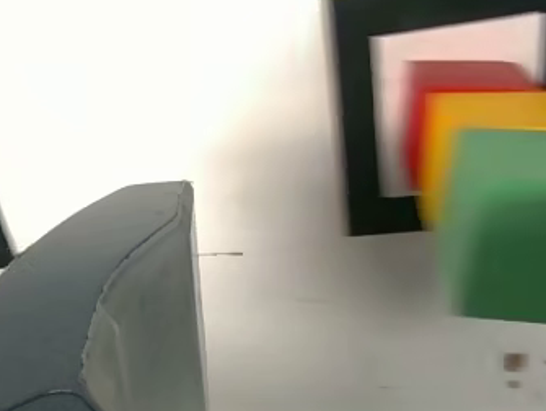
Tell me the distance between the camera and the point at (25,384). I need it in mm.
~73 millimetres
In the actual world, the yellow cube located at (493,116) is how far from the green cube located at (541,224), in mm?
~53 millimetres
Where along the depth axis is the green cube located at (541,224), counting from the camera, in mm?
~160 millimetres
400 millimetres — is the yellow cube located at (493,116) closer than that to the camera?
yes
Find the distance between the point at (20,397) and the camera. I need it in mm.
~71 millimetres
Which is more close to camera, the point at (211,364) or the point at (435,105)?
the point at (435,105)
Which is closer to where the photo was taken from, the point at (527,307) or the point at (422,20)?
the point at (527,307)
